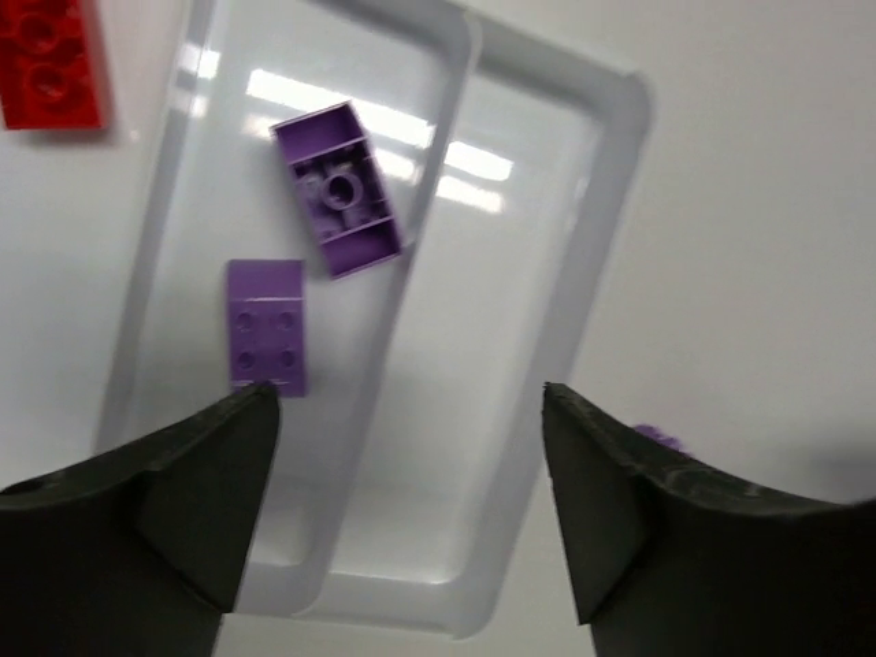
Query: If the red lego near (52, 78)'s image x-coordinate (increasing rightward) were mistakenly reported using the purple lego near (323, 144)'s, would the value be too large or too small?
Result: Too large
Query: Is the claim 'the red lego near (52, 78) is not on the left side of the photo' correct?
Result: No
